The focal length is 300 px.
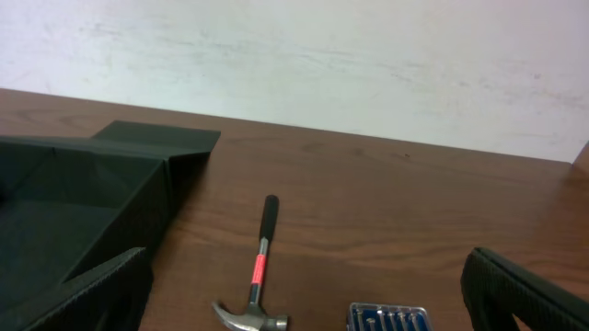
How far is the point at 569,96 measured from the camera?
1.798 ft

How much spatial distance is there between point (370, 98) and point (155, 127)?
16.04 inches

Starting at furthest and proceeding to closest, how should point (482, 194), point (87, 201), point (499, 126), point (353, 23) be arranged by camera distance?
point (499, 126) → point (353, 23) → point (482, 194) → point (87, 201)

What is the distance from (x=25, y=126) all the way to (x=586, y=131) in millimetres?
1027

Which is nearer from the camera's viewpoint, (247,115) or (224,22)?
(224,22)

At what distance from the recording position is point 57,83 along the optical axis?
24.44 inches

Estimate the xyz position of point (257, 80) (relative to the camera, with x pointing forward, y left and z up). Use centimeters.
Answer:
(57.6, 6.7, 16.2)

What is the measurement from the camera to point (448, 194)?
0.46 m

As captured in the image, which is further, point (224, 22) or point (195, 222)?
point (224, 22)

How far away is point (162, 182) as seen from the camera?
0.31m

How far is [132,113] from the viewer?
1.924ft

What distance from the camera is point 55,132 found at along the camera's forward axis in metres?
0.49

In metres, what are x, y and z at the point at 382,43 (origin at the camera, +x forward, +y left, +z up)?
(0.529, -0.161, 0.215)

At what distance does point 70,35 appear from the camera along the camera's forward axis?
570 mm

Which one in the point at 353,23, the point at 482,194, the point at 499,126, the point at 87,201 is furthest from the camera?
the point at 499,126

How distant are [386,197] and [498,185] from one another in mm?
225

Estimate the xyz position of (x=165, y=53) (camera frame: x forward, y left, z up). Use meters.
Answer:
(0.567, 0.242, 0.211)

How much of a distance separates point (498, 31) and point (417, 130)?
210 mm

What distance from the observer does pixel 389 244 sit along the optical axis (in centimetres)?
35.2

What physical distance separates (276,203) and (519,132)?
0.53 metres

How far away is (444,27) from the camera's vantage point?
0.51 metres

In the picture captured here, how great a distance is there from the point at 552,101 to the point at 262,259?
617 mm

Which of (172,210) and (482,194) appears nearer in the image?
(172,210)
